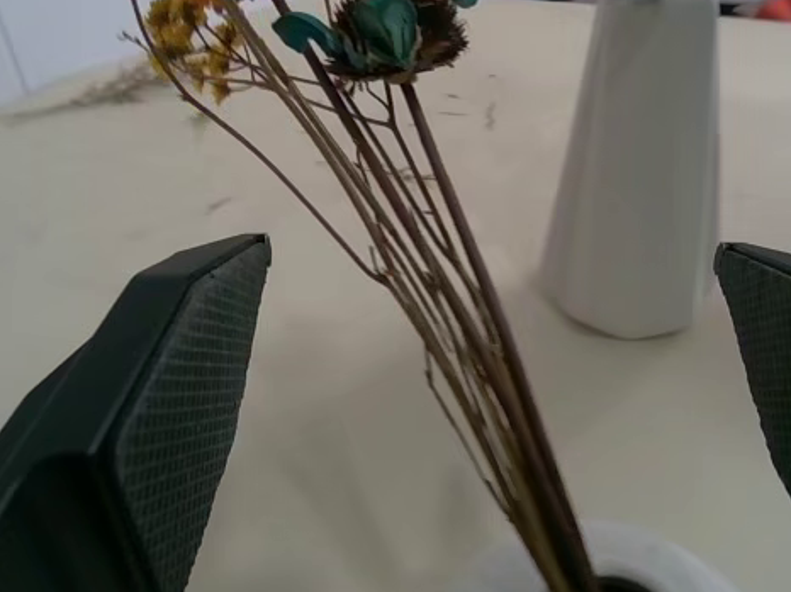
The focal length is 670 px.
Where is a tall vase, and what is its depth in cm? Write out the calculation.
Location: (630, 240)
Opposite edges: (569, 142), (717, 174)
Span in pixels = sqrt((717 - 569)**2 + (174 - 142)**2) = 151 px
Real span ~ 6.0 cm
Distance from the camera = focal length * real span / span in pixels = 670 * 6.0 / 151 = 26.6 cm
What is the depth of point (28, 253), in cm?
38.6
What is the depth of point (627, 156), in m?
0.259
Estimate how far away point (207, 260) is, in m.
0.086
